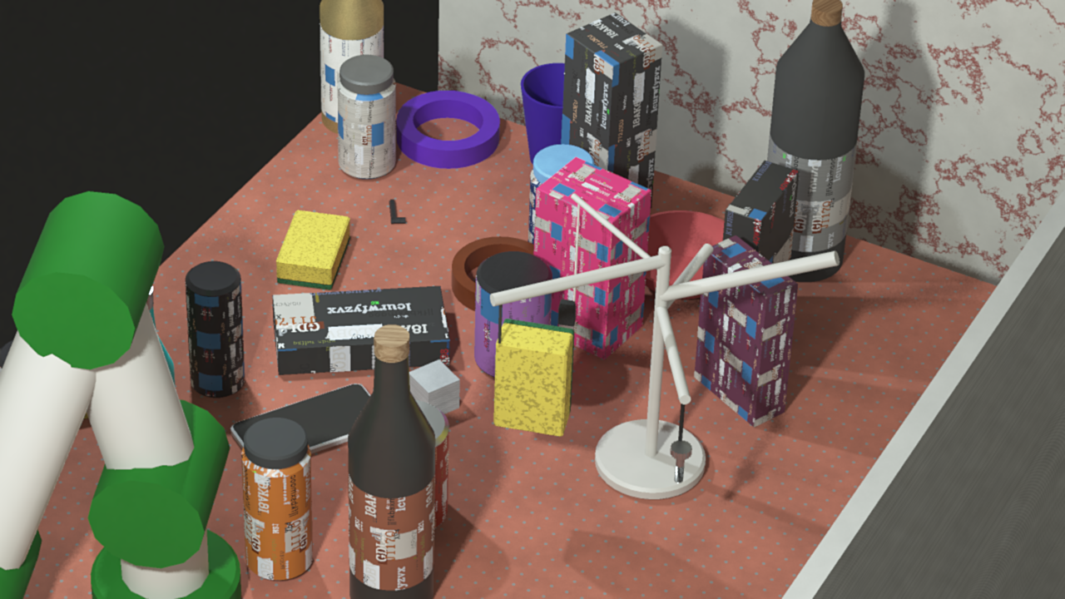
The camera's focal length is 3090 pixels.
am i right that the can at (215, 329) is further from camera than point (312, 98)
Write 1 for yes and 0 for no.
0
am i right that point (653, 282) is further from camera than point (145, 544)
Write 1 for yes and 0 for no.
1
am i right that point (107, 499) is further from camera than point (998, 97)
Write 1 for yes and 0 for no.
0
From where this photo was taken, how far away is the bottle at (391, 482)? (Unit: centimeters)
It's 266 centimetres away.
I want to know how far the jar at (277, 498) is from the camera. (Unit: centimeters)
273 centimetres or so.
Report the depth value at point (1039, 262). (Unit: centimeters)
That's 268 centimetres.
